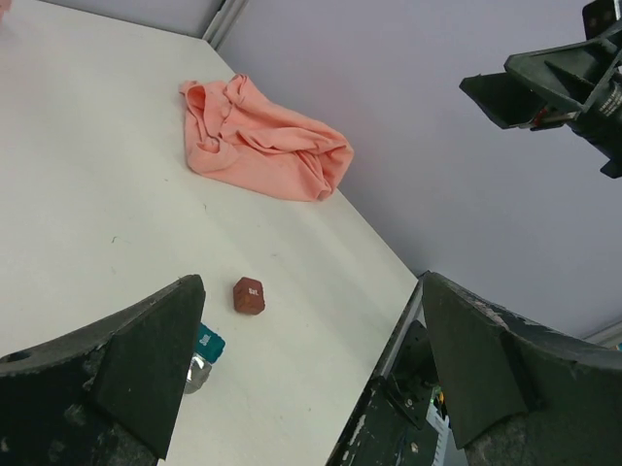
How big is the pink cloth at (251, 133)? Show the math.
Actual span ≈ 30.1 cm
Opposite edges: (186, 114), (348, 163)
Span in the image = sqrt((348 - 186)^2 + (163 - 114)^2) = 169 px
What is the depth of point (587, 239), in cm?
69.5
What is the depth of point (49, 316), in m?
0.294
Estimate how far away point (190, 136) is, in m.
0.555
